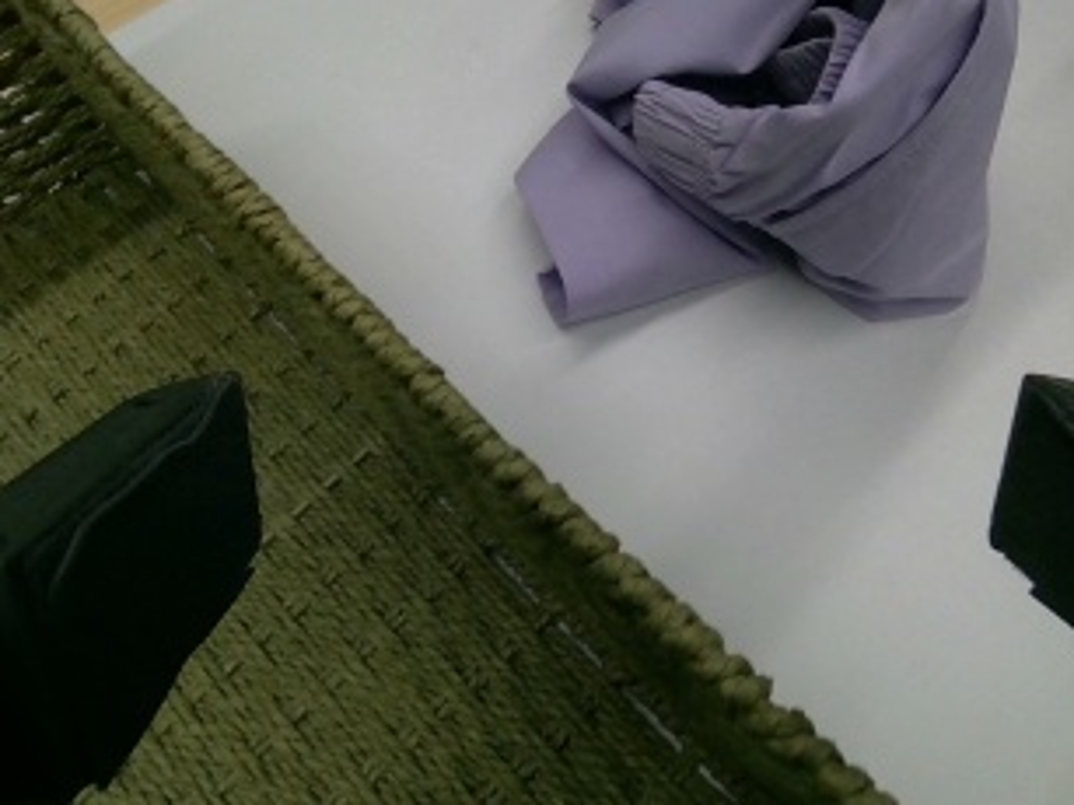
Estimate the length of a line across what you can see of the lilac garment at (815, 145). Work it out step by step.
Actual span: about 14.6 cm
Edges: (540, 145), (991, 145)
Span in pixels = 991 - 540 = 451 px
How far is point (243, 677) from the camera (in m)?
0.22
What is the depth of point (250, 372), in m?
0.27
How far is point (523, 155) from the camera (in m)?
0.31
